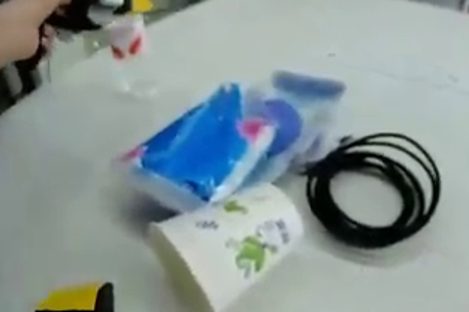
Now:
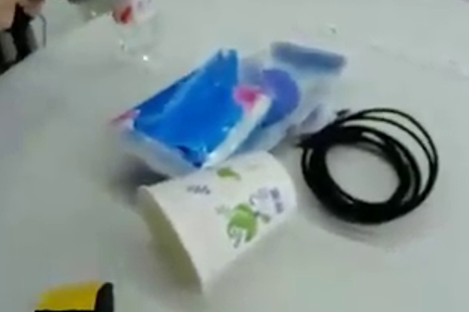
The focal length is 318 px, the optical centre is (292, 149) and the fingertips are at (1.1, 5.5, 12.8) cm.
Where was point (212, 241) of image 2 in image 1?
[223, 273]
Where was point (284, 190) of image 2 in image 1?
[289, 220]
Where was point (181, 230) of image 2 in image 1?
[192, 265]
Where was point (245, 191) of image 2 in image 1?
[252, 223]
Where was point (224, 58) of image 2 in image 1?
[227, 92]
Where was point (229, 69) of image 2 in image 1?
[232, 102]
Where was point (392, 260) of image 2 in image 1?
[397, 281]
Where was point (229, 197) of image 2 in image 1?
[237, 231]
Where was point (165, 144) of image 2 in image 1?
[173, 180]
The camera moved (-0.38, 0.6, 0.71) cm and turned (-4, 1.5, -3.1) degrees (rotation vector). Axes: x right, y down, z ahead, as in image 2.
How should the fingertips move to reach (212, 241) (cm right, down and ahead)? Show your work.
In image 1: (223, 273)
Lens distortion: too large to triangulate
Depth ≈ 15.0 cm
Right of the camera ≈ -4.0 cm
Down from the camera ≈ 4.6 cm
Offset = (right, down, depth) − fingertips = (-4.0, 4.6, 15.0) − (1.1, 5.5, 12.8) = (-5.1, -0.9, 2.2) cm
Would closing now pinch that exact spot? no
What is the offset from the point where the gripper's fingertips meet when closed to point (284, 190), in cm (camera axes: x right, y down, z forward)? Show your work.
In image 1: (289, 220)
Lens distortion: small
Corrected for the turn = (289, 220) rotated by (4, -1.5, 3.1) degrees = (278, 197)
Shift in y = 197 − 190 = 7 px, too small to triangulate
Depth ≈ 18.8 cm
Right of the camera = (x − centre x) × depth ÷ focal length = (284 − 292) × 18.8 ÷ 318 = -0.5 cm
Down from the camera = (y − centre y) × depth ÷ focal length = (190 − 149) × 18.8 ÷ 318 = 2.4 cm
Offset = (right, down, depth) − fingertips = (-0.5, 2.4, 18.8) − (1.1, 5.5, 12.8) = (-1.6, -3.1, 6.0) cm
Would closing now pinch that exact spot? no
